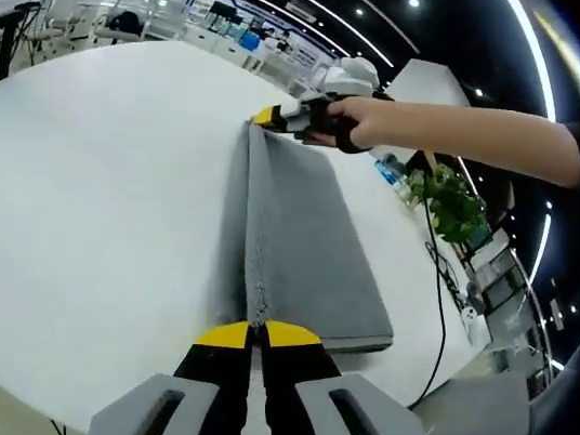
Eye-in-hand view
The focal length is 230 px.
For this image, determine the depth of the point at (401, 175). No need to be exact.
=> about 98 cm
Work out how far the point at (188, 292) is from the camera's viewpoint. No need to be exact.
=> about 13 cm
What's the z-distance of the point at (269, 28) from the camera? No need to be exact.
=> about 446 cm
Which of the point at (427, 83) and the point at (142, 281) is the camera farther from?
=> the point at (427, 83)
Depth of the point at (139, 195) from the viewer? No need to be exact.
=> about 15 cm
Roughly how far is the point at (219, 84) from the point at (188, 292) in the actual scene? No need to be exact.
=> about 52 cm
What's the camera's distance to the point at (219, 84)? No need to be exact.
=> about 48 cm
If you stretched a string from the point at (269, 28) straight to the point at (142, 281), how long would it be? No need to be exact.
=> about 659 cm
